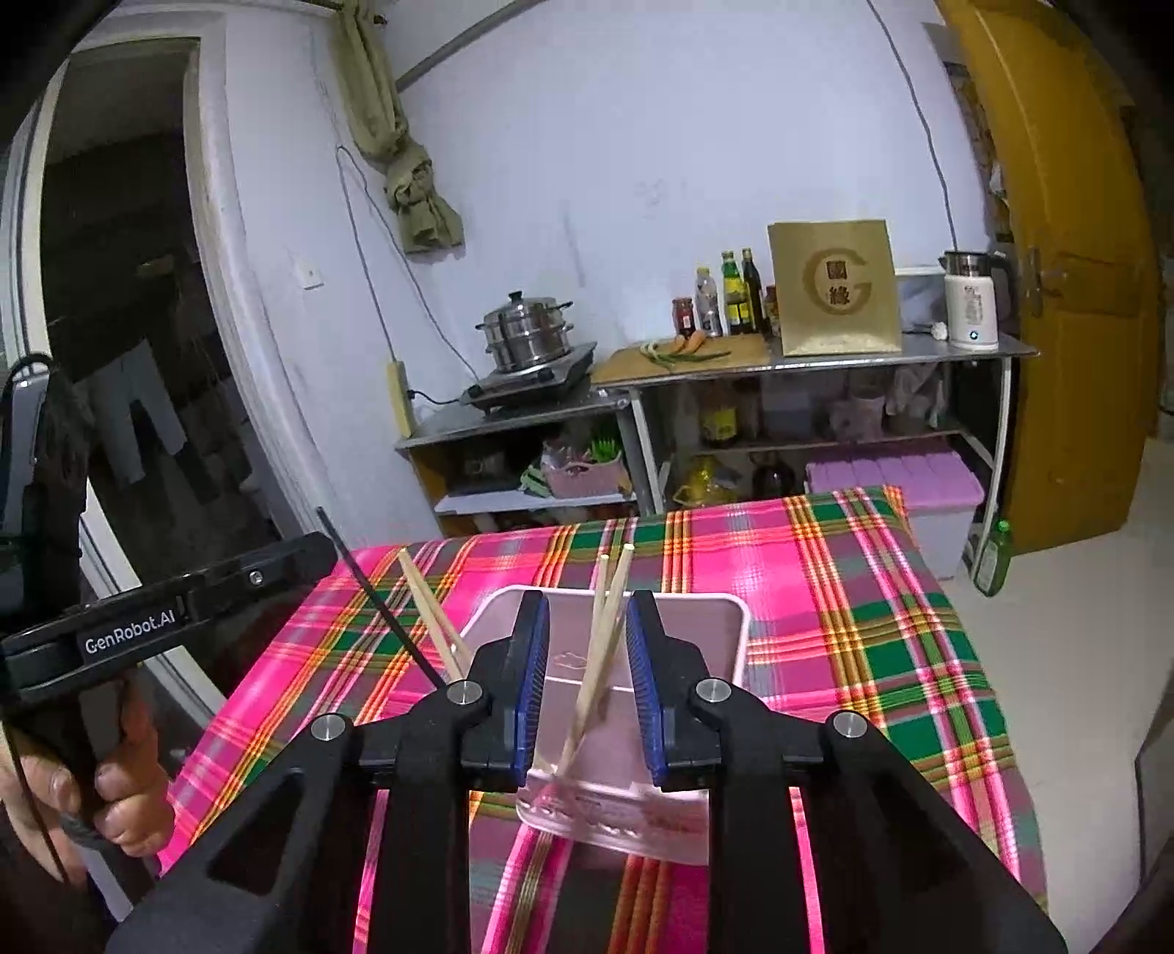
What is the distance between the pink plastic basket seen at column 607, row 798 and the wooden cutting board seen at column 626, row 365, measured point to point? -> 43 inches
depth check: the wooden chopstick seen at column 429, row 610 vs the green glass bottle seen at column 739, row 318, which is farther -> the green glass bottle
